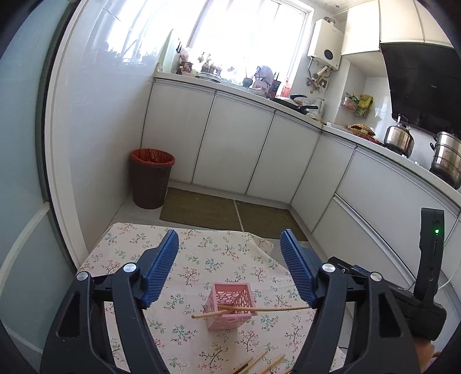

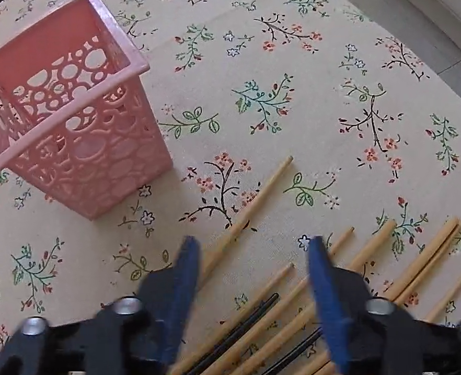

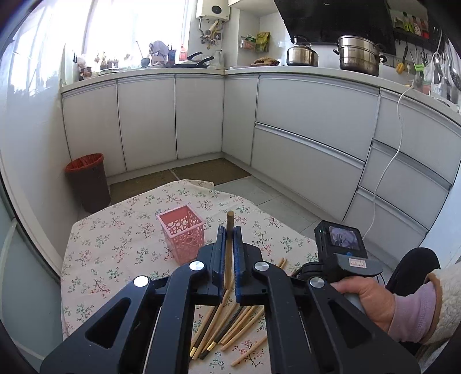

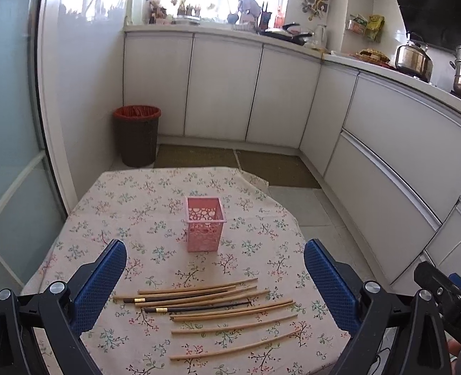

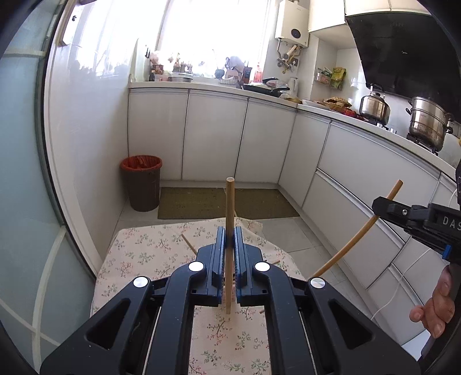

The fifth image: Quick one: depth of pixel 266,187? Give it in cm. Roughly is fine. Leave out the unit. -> 153
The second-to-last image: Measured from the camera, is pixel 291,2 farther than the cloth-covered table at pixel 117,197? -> Yes
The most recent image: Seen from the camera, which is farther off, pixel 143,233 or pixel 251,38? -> pixel 251,38
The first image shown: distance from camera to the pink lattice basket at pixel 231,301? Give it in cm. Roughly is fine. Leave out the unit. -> 33
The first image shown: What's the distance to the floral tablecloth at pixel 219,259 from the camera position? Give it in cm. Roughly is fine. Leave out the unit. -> 48
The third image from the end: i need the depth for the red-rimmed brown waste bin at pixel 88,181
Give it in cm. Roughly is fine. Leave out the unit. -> 73
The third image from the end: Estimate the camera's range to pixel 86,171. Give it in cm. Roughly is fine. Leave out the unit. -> 70
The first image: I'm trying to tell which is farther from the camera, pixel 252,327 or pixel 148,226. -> pixel 148,226
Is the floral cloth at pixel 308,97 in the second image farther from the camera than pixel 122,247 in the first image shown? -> No
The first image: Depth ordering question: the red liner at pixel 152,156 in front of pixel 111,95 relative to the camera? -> No
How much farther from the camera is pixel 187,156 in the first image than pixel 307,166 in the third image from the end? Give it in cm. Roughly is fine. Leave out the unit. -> 27
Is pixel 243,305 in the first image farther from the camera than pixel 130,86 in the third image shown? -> No
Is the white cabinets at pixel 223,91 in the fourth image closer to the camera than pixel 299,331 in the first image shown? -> No
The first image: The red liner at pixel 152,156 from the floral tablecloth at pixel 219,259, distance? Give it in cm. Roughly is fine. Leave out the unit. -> 81
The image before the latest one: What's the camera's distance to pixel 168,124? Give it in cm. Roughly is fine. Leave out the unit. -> 130
